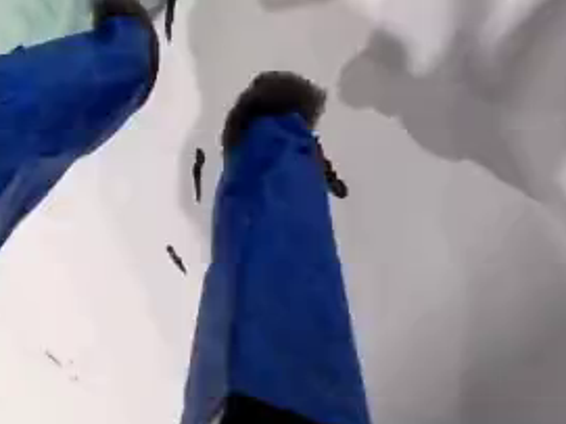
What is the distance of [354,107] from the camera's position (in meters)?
0.188

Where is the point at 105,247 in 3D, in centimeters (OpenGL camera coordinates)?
(-4.0, -0.8, -22.7)

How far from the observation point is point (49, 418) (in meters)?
0.248

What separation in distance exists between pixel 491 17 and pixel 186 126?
0.221 ft

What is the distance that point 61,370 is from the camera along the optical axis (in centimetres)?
24.2

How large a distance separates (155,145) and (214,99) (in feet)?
0.061

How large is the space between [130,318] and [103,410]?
0.026 meters

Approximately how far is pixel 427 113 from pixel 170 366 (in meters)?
0.084

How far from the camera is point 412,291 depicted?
0.190 metres

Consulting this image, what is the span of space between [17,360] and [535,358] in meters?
0.129

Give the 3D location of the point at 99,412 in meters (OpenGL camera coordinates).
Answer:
(-0.043, -0.047, -0.239)

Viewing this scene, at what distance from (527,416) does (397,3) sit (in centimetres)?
7.6

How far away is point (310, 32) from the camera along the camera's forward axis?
0.189 meters

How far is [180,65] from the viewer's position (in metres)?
0.206

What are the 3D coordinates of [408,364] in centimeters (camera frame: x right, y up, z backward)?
(2.3, -2.9, -19.4)

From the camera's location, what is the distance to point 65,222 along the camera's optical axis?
0.760ft

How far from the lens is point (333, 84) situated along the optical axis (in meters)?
0.189

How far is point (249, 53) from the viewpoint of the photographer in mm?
197
